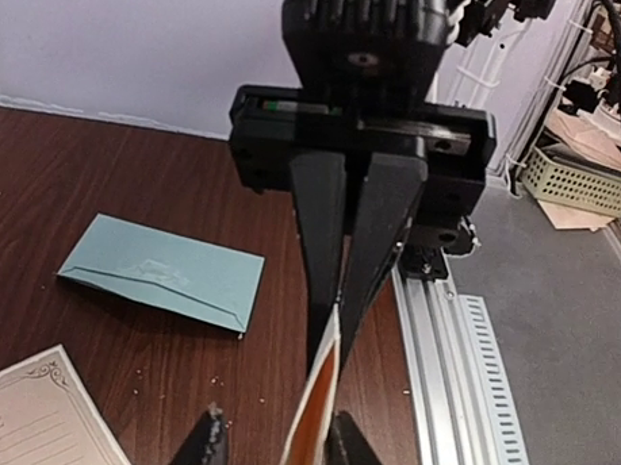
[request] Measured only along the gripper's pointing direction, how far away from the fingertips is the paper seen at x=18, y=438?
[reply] Estimated 5.3 inches.
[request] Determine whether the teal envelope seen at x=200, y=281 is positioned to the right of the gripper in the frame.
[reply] No
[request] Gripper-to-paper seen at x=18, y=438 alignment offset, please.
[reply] Move the gripper 8.8 inches to the left and 9.3 inches down.
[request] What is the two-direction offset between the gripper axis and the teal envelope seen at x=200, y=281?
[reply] Aligning the claw with the teal envelope seen at x=200, y=281 in the end effector's frame takes 3.3 inches to the left and 8.2 inches down.
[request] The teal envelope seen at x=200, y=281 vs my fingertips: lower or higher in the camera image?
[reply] In the camera image, the teal envelope seen at x=200, y=281 appears higher than the fingertips.
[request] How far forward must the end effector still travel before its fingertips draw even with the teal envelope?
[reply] Still 13.9 inches.
